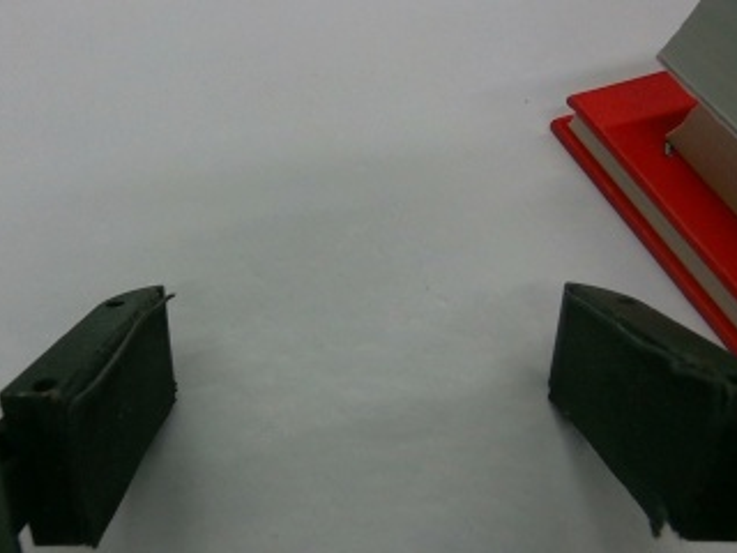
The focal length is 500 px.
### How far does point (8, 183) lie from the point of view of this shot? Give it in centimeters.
12.1 cm.

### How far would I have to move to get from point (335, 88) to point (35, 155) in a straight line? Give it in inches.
3.3 in.

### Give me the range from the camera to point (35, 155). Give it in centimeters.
12.5 cm.

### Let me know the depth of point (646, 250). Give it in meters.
0.124 m.

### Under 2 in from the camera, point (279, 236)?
No.

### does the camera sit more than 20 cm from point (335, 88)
No.

